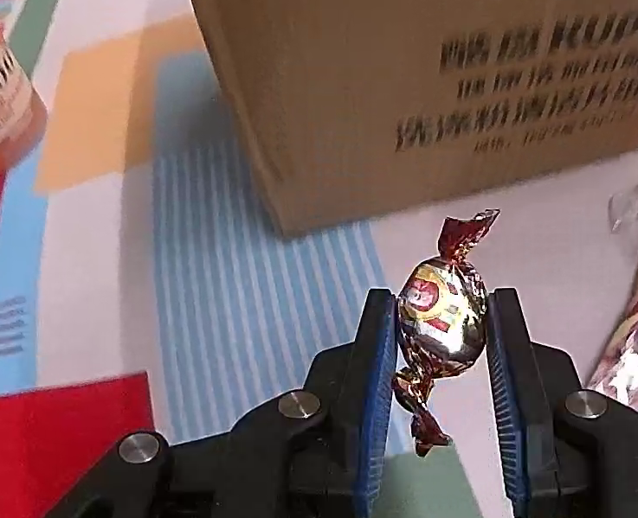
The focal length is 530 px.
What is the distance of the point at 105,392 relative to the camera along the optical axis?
21.3cm

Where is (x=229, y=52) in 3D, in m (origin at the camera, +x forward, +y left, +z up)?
(0.138, 0.026, 0.055)

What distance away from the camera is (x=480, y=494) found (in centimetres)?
17.0

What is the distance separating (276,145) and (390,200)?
6.3cm

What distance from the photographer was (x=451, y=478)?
0.573 ft

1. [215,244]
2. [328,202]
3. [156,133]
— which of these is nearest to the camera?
[328,202]

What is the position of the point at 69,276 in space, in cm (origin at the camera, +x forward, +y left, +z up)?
(24.5, 12.5, -1.3)

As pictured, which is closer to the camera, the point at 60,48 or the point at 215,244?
the point at 215,244

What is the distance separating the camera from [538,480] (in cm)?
6.4

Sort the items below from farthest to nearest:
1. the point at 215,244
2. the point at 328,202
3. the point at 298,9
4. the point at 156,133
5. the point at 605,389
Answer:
the point at 156,133 → the point at 215,244 → the point at 328,202 → the point at 605,389 → the point at 298,9

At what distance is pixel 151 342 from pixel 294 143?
109mm

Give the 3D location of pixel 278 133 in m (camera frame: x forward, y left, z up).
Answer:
(0.170, 0.014, 0.040)

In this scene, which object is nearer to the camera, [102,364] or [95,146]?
[102,364]

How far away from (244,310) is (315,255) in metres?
0.038

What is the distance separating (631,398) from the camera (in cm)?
15.8

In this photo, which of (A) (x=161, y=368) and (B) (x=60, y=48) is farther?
(B) (x=60, y=48)

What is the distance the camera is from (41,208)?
27.0 cm

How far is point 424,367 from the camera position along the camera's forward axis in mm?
117

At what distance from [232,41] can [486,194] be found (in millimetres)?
138

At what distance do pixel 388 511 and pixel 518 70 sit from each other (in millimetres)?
160

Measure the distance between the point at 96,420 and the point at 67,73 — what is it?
9.39 inches

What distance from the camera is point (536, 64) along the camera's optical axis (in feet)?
0.516

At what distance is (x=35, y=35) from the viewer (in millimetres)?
363
